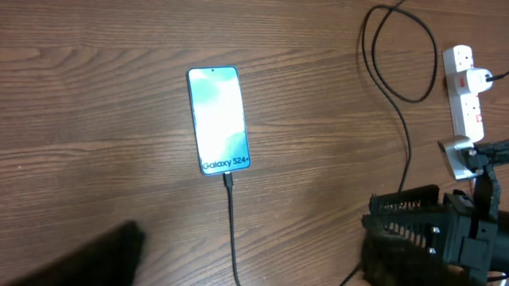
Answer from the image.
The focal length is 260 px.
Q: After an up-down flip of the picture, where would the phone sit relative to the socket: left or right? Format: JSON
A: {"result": "left"}
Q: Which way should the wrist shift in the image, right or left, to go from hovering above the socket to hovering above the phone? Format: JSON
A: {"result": "left"}
